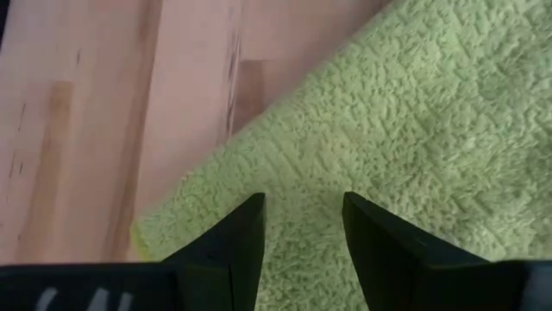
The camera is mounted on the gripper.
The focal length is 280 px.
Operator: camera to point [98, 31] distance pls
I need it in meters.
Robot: 0.142
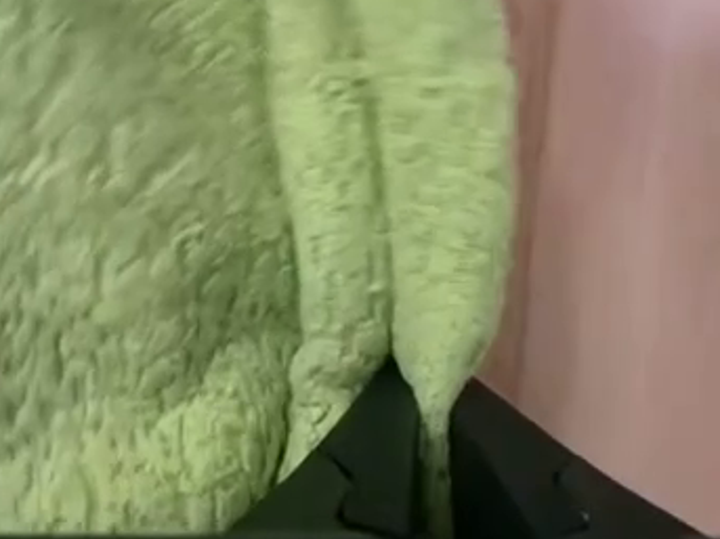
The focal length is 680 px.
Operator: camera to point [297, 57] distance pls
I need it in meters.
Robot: 0.106
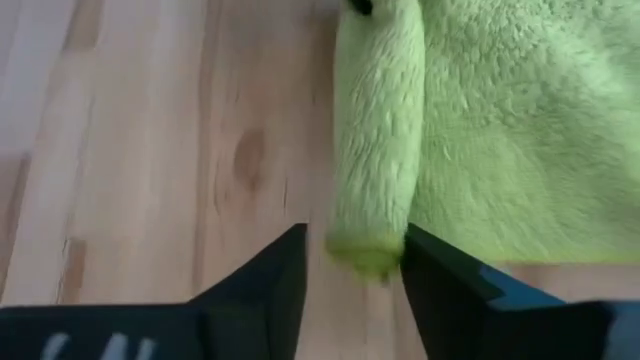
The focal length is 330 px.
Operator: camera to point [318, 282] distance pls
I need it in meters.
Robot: 0.136
